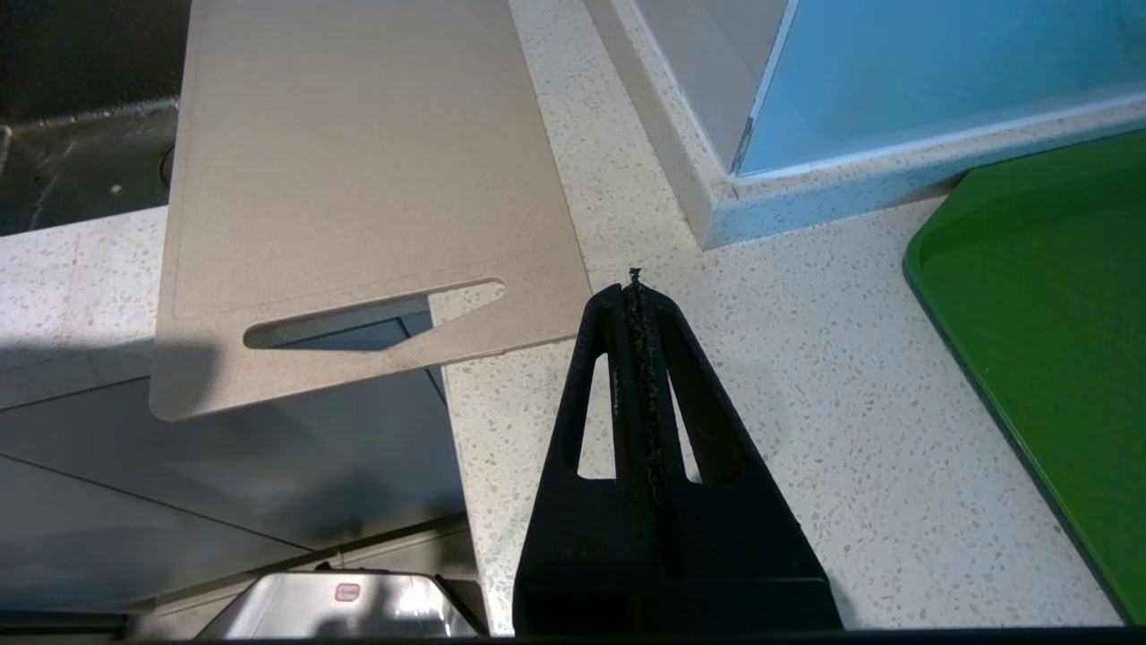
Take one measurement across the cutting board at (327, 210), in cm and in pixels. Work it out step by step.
Actual span ≈ 26.4 cm
Opposite edges: (169, 210), (567, 210)
Span in pixels = 567 - 169 = 398 px
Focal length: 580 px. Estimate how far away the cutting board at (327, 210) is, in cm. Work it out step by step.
Depth = focal length × actual span / span in pixels = 580 × 26.4 / 398 = 38.5 cm
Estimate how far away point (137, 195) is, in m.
0.70
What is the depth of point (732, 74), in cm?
29.7
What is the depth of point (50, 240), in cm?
37.9
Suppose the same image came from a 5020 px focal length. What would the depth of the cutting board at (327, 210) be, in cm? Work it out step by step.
Depth = focal length × actual span / span in pixels = 5020 × 26.4 / 398 = 333.0 cm
